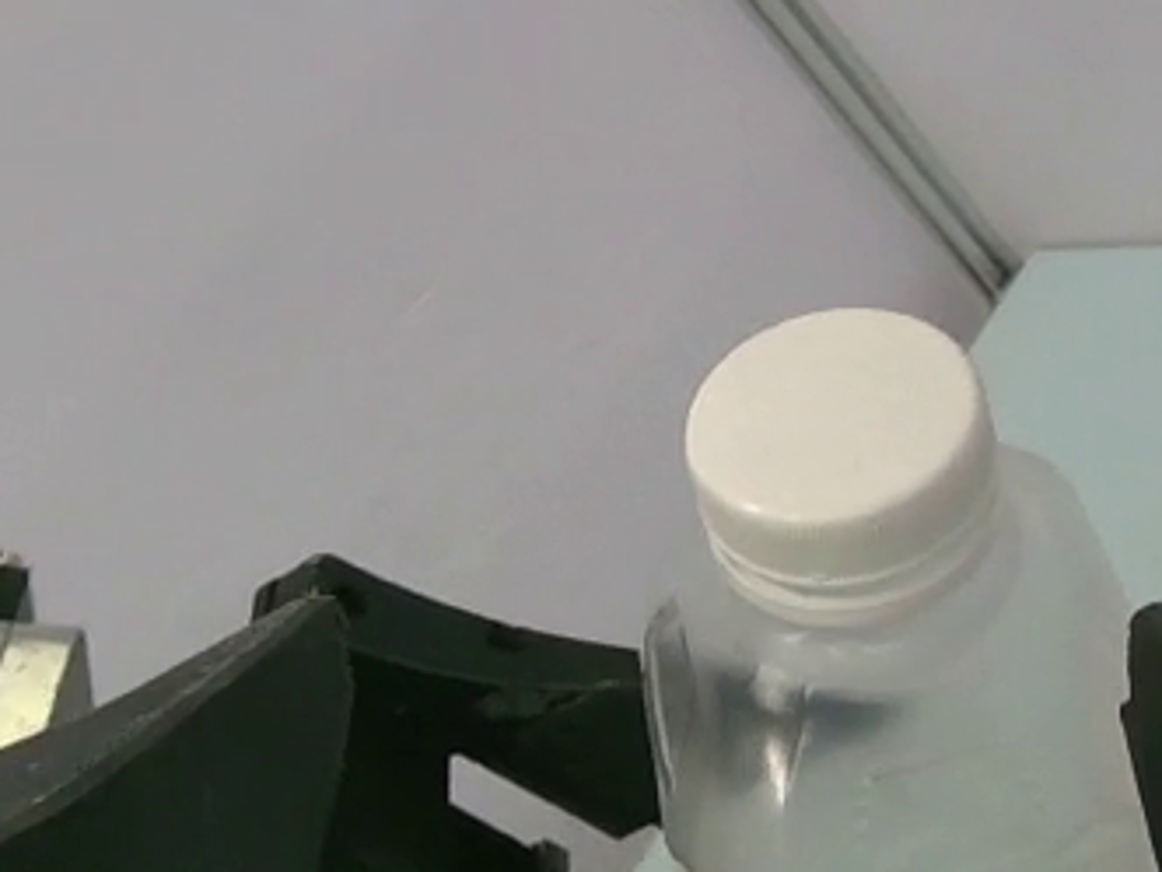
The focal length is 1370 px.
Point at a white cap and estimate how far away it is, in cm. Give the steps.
Location: (841, 432)
Endpoints: (808, 315), (883, 614)
Span in pixels = √((883 − 808)² + (614 − 315)²) = 308 px
Physical span ≈ 4.3 cm
Depth = focal length × physical span ÷ span in pixels = 1370 × 4.3 ÷ 308 = 19.1 cm
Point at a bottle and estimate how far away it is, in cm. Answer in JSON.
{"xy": [887, 646], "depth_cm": 18.6}
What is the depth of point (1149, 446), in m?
0.844
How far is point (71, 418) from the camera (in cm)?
75.0
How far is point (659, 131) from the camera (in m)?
0.944
